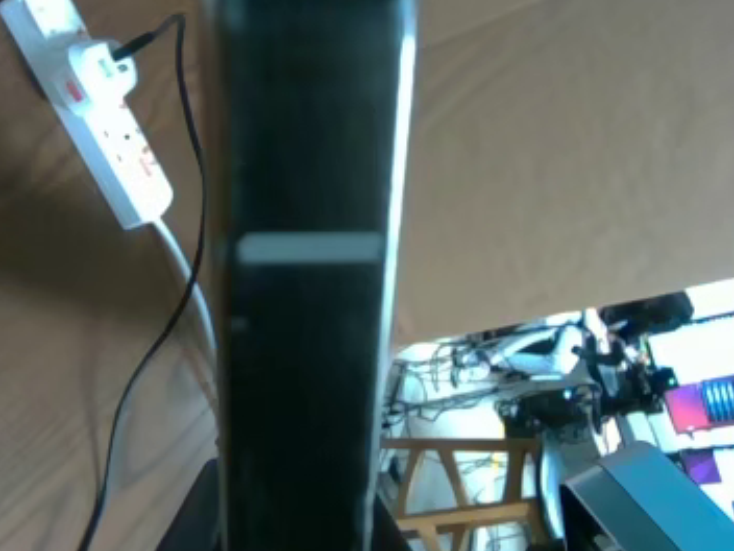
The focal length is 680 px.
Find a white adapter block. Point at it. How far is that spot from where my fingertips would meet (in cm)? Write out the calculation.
Where the fingertips would meet: at (296, 497), depth ≈ 9.5 cm
White adapter block: at (86, 80), depth ≈ 50.8 cm
Forward = object depth − fingertip depth = 50.8 − 9.5 = 41.3 cm
Right of the fingertips ≈ -16.2 cm
Down from the fingertips ≈ -16.7 cm
Total distance = √(forward² + right² + down²) = √(41.3² + (-16.2)² + (-16.7)²) = 47.4 cm
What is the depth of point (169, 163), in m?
0.657
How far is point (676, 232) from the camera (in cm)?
83.3
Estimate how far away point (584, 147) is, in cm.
83.4
